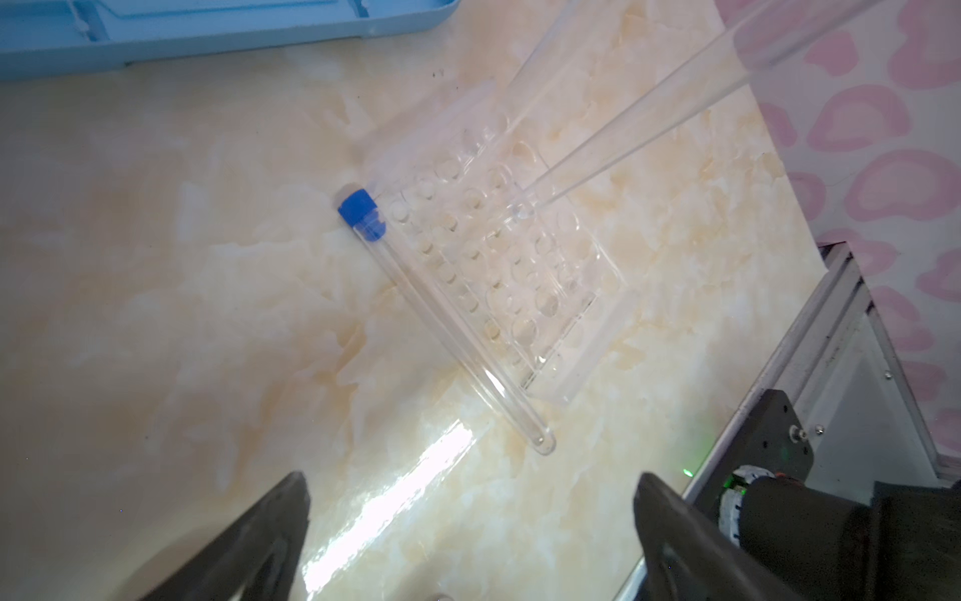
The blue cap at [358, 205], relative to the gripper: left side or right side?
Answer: For the blue cap at [358, 205], it's left.
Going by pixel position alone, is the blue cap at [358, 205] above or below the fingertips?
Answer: In the photo, the blue cap at [358, 205] is above the fingertips.
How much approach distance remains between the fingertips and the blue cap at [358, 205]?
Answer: Around 97 mm forward.
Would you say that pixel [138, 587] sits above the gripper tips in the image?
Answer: No.
